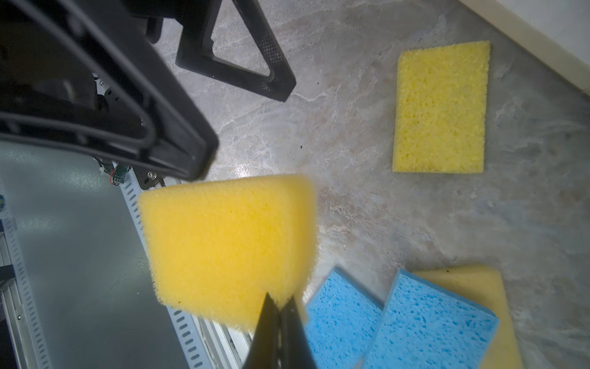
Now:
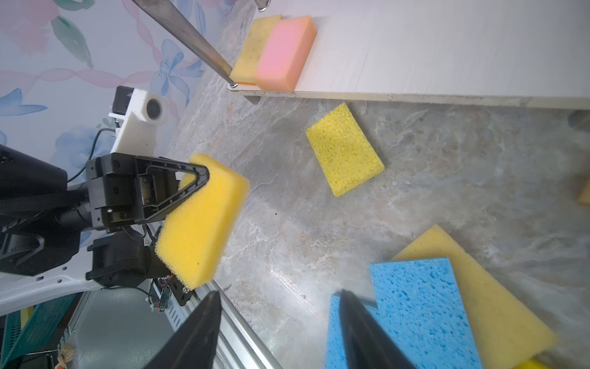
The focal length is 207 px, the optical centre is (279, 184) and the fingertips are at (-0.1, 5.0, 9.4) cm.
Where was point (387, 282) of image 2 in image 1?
[412, 301]
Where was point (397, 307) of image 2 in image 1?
[407, 325]
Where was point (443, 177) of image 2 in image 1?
[534, 222]
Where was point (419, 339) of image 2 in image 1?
[412, 358]
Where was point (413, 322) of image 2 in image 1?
[416, 345]
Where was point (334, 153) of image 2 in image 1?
[427, 114]
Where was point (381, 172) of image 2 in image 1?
[468, 174]
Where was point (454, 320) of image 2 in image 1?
[460, 366]
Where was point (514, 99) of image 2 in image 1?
out of view
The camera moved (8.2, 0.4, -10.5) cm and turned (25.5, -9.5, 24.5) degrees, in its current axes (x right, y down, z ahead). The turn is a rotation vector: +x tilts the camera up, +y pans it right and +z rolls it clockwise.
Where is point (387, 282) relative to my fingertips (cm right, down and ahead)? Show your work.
Match in image 1: (412, 301)
Lens distortion: small
Corrected for the turn = (412, 301) rotated by (-25.5, 9.5, -24.5) degrees = (636, 379)
Shift in x = 636 - 387 = 249 px
Pixels from centre = 636 - 279 = 357 px
Depth = (focal length * move right - pixels from centre * move ahead) / shift = (207 * 8.2 - 357 * (-10.5)) / 249 = (1697.4 - (-3748.5)) / 249 = 5445.9 / 249 = 21.9 cm
Right of the camera: about 11.5 cm
Down from the camera: about 9.8 cm
Offset = (right, down, depth) - fingertips = (11.5, 9.8, 21.9) - (-0.1, 5.0, 9.4) = (11.6, 4.8, 12.5) cm
Between the fingers? no
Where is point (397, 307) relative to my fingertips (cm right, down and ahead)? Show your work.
Match in image 1: (407, 325)
Lens distortion: small
Corrected for the turn = (407, 325) rotated by (-25.5, 9.5, -24.5) degrees = (677, 437)
Shift in x = 677 - 397 = 280 px
Pixels from centre = 677 - 279 = 398 px
Depth = (focal length * move right - pixels from centre * move ahead) / shift = (207 * 8.2 - 398 * (-10.5)) / 280 = (1697.4 - (-4179)) / 280 = 5876.4 / 280 = 21.0 cm
Right of the camera: about 12.1 cm
Down from the camera: about 11.7 cm
Offset = (right, down, depth) - fingertips = (12.1, 11.7, 21.0) - (-0.1, 5.0, 9.4) = (12.2, 6.7, 11.6) cm
Between the fingers? no
